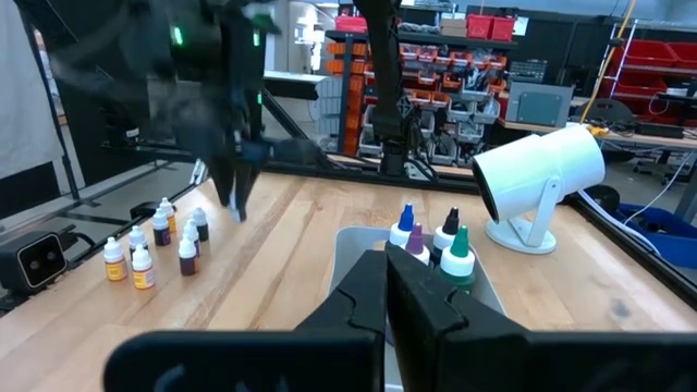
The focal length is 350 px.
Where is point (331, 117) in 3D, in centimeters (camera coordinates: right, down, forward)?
(-13.9, -60.9, 265.7)

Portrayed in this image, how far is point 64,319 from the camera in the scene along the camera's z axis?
326mm

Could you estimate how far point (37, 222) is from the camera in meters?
2.028

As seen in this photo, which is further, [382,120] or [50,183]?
[50,183]

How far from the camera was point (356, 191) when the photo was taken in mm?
686

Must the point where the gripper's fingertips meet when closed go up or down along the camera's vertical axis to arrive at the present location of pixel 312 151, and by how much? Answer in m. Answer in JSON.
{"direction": "up", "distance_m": 0.071}

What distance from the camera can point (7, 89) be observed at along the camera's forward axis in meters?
1.826

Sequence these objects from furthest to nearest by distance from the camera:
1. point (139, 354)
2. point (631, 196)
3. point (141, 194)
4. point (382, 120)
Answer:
point (631, 196) > point (141, 194) > point (382, 120) > point (139, 354)

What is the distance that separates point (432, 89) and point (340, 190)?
172.3 cm

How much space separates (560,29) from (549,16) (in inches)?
7.16

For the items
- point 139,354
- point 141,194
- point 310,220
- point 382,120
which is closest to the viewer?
point 139,354

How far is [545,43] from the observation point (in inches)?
149.01

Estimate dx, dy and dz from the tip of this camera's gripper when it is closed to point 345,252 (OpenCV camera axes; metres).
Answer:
(-0.015, 0.038, 0.257)

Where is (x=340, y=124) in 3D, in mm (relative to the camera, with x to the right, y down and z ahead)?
(-72, -541, 2606)

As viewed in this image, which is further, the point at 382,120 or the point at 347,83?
the point at 347,83

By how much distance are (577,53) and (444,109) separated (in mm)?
2659

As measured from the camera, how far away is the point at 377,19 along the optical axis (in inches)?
21.49

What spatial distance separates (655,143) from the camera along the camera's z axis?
6.710 feet

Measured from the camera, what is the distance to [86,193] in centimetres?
237.3

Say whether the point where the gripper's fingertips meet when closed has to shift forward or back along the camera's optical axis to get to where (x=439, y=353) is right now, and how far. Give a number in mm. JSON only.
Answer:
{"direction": "back", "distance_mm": 50}

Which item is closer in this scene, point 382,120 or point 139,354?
point 139,354

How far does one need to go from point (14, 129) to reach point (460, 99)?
2502 millimetres

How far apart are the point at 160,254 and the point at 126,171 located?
2745mm

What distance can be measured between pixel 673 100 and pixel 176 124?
15.483 feet

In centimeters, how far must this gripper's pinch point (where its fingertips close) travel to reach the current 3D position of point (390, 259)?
1.6

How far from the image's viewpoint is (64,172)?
2218 millimetres

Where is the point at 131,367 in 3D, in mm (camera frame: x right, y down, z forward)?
(-23, 18, 36)
